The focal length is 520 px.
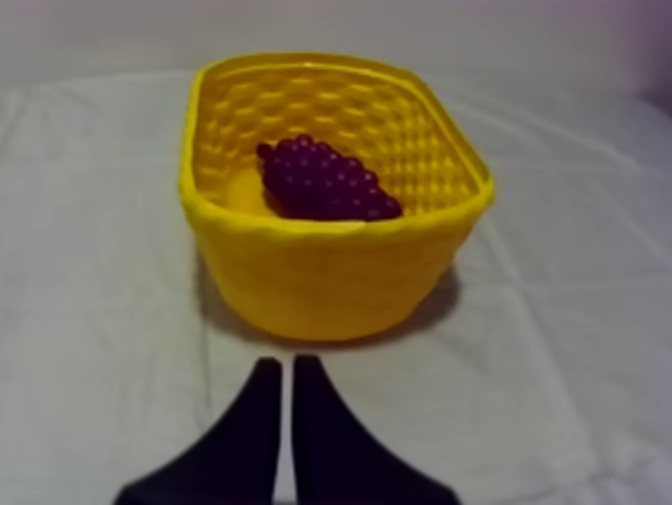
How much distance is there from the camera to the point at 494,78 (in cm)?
64.3

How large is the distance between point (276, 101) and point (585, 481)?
0.350 meters

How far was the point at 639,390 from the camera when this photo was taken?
0.308 m

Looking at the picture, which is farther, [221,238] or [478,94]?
[478,94]

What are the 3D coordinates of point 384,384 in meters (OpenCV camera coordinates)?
(0.029, 0.078, 0.302)

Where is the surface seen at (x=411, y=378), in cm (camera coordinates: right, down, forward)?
(4.6, 7.6, 30.7)

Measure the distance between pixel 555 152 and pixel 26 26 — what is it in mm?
634

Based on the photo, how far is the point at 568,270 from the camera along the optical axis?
0.389 metres

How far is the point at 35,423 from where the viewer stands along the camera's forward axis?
0.255m

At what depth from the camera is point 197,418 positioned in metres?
0.274

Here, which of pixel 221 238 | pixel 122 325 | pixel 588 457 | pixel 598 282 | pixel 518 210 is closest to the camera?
pixel 221 238

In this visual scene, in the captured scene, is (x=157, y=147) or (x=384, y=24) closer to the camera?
(x=157, y=147)

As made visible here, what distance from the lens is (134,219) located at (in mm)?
386

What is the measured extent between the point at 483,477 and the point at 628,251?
266mm

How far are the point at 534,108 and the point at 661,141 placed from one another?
19.4cm

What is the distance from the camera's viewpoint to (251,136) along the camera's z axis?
1.344 feet

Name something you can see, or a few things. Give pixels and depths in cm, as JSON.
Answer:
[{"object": "basket", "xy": [338, 276], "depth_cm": 26.1}]

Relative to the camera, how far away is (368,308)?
0.954ft
